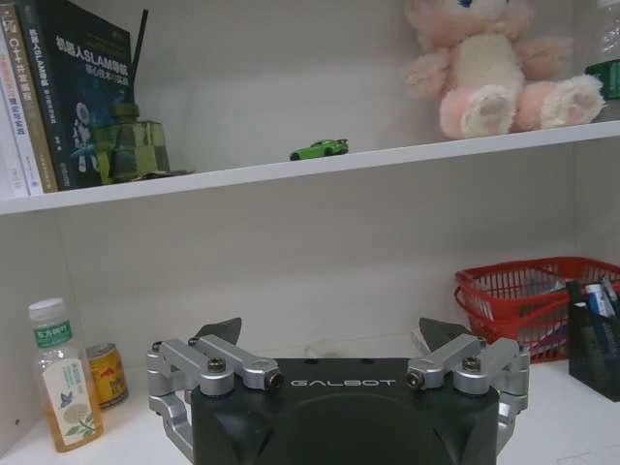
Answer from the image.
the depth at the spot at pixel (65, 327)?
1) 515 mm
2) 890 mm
1
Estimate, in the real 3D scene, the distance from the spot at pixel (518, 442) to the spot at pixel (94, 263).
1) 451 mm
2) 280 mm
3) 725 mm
3
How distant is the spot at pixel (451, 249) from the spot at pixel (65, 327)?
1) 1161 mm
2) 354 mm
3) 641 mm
3
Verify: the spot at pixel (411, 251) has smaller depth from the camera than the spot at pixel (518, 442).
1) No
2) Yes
1
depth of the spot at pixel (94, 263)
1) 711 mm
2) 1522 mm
1
